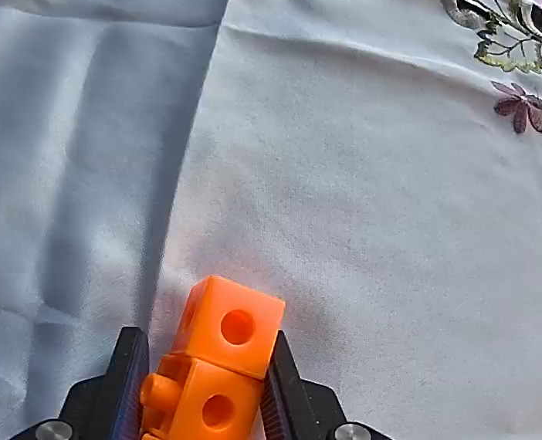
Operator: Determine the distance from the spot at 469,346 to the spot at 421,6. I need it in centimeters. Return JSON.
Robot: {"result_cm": 15.3}
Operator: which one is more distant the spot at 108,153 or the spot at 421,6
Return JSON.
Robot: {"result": "spot at 421,6"}
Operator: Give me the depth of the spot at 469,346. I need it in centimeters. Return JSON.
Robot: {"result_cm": 13.5}
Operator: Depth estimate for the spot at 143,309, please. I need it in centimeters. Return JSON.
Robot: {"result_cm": 12.2}
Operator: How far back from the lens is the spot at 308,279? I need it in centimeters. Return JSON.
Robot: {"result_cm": 13.6}
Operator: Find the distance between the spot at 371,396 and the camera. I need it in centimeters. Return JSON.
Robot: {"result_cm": 12.4}
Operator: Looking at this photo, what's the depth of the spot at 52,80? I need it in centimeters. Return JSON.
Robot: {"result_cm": 14.9}
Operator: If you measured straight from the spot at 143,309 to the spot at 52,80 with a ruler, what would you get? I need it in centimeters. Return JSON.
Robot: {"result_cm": 8.9}
